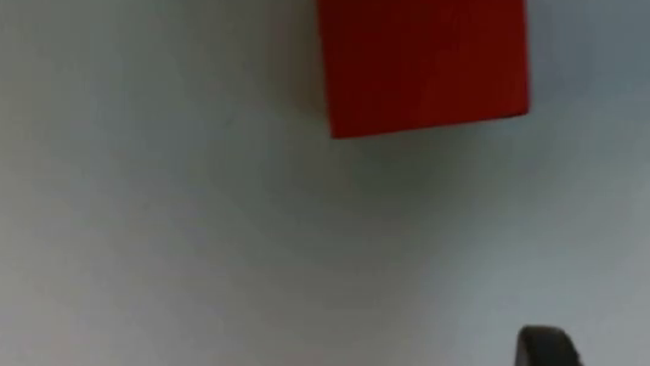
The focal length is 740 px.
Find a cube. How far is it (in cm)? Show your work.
Position in the image: (420, 16)
Endpoints: (318, 31), (525, 7)
Span in pixels = sqrt((525 - 318)^2 + (31 - 7)^2) = 208 px
Physical span: about 5.0 cm
Depth = focal length * physical span / span in pixels = 740 * 5.0 / 208 = 17.8 cm
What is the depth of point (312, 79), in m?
0.230
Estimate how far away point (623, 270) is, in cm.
23.7
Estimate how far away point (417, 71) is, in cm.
17.9
